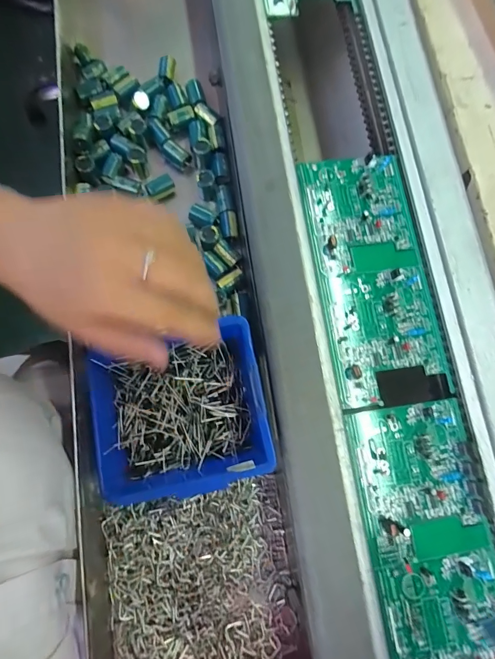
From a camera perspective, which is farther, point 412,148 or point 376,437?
point 412,148

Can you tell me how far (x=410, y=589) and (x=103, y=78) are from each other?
0.551m

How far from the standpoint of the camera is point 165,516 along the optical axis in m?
0.298

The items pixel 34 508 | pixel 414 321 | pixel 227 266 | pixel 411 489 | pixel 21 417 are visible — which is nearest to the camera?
pixel 34 508

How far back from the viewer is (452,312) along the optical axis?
1.022 ft

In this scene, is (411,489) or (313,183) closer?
(411,489)

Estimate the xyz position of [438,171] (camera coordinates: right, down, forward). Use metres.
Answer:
(0.170, -0.141, 0.330)

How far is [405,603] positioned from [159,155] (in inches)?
17.99

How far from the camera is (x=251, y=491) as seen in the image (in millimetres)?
317

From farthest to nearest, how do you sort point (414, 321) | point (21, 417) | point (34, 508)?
point (414, 321) > point (21, 417) > point (34, 508)

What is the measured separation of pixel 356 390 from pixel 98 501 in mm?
234

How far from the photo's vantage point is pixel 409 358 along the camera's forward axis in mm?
305

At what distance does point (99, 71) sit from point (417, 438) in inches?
19.20

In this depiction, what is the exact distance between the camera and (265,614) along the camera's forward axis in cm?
30.2

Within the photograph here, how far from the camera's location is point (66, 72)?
1.345 ft

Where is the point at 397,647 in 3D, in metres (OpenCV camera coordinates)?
(0.106, 0.225, 0.262)

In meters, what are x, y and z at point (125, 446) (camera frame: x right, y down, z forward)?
(-0.098, 0.093, 0.296)

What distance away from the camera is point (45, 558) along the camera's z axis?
23.1 centimetres

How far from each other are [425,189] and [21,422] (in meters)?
0.371

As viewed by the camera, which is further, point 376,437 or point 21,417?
point 376,437

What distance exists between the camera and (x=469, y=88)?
0.373 meters

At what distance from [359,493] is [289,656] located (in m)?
0.152

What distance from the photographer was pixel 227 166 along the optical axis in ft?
1.230
